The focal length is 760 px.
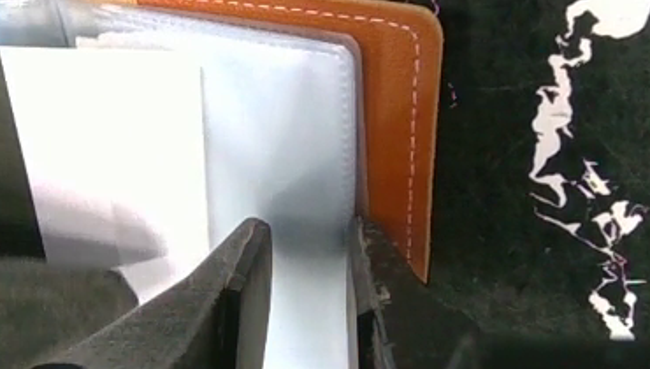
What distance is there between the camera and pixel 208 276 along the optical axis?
11.1cm

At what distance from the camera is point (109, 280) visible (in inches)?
6.06

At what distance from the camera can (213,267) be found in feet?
0.378

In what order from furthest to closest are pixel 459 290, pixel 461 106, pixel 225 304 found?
pixel 459 290, pixel 461 106, pixel 225 304

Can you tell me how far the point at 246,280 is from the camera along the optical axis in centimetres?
11.9

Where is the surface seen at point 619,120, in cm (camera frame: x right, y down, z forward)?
(4.9, -1.1, 12.5)

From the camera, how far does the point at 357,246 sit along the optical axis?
13.0 centimetres

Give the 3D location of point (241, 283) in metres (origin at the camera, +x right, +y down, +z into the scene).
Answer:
(-0.012, 0.015, 0.116)

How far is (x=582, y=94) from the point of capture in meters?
0.125

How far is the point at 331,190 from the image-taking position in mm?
144

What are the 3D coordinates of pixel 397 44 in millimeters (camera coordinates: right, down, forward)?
(13, -24, 130)

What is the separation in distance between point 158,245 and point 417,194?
56 millimetres

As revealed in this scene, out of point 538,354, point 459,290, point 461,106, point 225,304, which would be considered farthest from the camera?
point 459,290

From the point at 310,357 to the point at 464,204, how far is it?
0.168 feet

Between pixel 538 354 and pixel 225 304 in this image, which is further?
pixel 225 304

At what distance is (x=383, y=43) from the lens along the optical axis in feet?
0.427

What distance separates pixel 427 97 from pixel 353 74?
14 mm

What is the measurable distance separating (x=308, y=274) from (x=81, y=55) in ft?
0.202

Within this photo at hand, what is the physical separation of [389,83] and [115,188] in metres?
0.061

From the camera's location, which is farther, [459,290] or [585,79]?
[459,290]

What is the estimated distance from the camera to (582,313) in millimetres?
149

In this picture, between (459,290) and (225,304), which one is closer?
(225,304)
